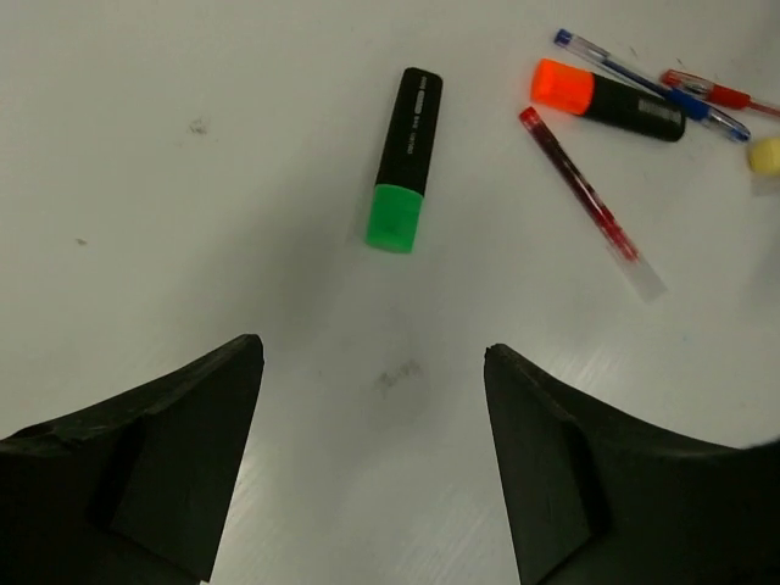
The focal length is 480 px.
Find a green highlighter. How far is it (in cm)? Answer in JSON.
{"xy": [405, 159], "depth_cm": 25.6}
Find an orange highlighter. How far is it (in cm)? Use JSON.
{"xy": [607, 104], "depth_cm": 28.8}
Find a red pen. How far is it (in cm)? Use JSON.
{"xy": [588, 202], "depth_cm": 29.1}
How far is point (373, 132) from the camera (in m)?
0.270
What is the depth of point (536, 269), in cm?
28.4
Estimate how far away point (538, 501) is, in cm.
9.9
